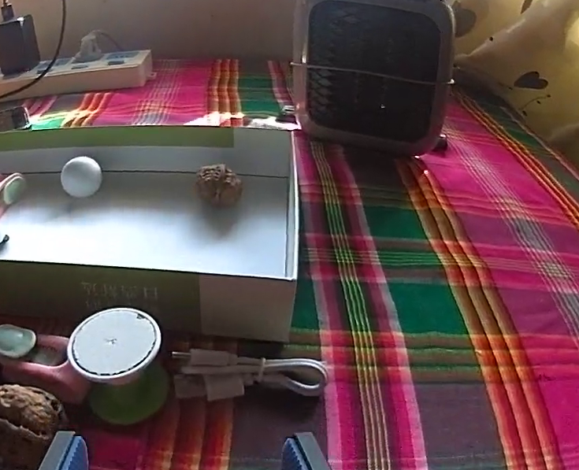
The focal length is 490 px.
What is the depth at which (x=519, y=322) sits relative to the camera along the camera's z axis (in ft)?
0.77

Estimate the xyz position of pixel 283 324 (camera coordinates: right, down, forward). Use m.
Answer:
(-0.002, 0.037, 0.198)

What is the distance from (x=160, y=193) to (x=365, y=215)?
0.13 meters

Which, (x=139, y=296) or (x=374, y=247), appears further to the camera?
(x=374, y=247)

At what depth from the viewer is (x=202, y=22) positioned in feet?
1.95

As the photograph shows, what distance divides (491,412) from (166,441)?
0.14 meters

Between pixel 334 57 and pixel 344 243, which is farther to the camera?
pixel 334 57

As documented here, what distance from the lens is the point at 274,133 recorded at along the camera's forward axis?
0.992 ft

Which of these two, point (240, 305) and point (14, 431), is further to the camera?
point (240, 305)

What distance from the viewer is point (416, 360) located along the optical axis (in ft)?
0.67

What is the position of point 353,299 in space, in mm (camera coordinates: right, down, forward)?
(31, 30, 234)

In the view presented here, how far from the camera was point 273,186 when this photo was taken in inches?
12.21

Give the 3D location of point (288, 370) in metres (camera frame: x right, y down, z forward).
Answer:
(0.000, 0.052, 0.185)

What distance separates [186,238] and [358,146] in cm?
17.3

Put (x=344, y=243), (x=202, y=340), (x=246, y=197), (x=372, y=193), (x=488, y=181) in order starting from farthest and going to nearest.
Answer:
1. (x=488, y=181)
2. (x=372, y=193)
3. (x=246, y=197)
4. (x=344, y=243)
5. (x=202, y=340)

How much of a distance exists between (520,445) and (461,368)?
0.04m

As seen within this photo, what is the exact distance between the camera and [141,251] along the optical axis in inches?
9.74

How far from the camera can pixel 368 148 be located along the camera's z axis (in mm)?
370

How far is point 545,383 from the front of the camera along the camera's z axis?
20.2 cm

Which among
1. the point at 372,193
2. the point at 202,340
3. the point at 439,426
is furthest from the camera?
the point at 372,193

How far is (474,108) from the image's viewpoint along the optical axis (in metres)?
0.53

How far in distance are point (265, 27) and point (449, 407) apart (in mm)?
540

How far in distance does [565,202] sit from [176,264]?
1.042 feet
